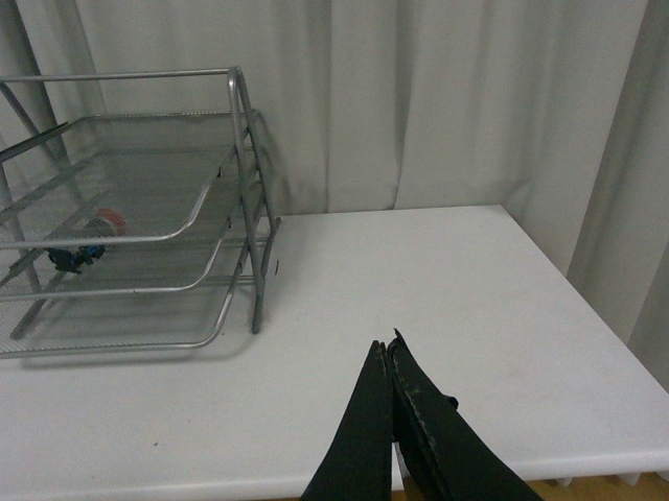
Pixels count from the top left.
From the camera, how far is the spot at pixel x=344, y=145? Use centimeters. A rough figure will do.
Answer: Close to 65 cm.
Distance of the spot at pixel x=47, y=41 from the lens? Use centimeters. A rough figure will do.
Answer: About 54 cm.
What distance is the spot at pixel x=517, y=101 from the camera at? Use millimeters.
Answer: The camera is 629 mm from the spot at pixel x=517, y=101.
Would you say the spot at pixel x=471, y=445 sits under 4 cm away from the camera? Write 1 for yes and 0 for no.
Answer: 0
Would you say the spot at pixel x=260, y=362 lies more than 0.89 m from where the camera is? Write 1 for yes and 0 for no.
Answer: 0
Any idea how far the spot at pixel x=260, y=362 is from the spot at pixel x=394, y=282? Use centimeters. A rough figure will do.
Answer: 21 cm
